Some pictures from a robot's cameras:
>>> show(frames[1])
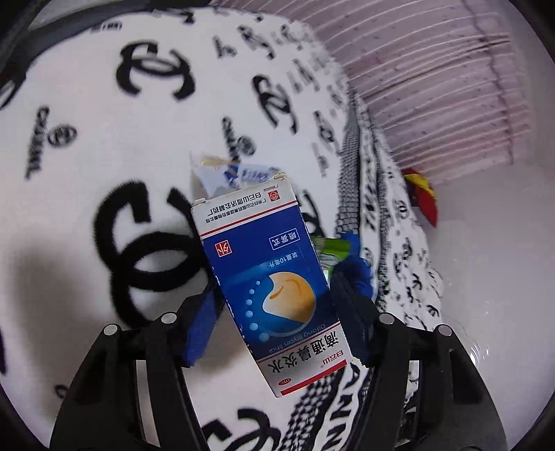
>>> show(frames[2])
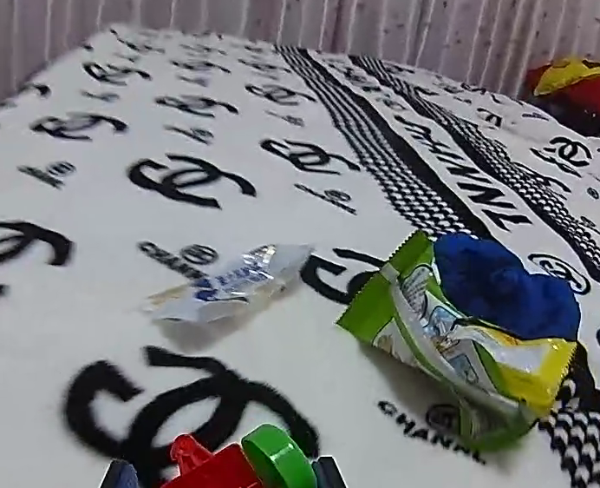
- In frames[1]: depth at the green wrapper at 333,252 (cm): 20.9
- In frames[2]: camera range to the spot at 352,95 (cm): 100.5
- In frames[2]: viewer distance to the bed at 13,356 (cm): 24.5
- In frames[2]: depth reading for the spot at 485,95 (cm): 143.1
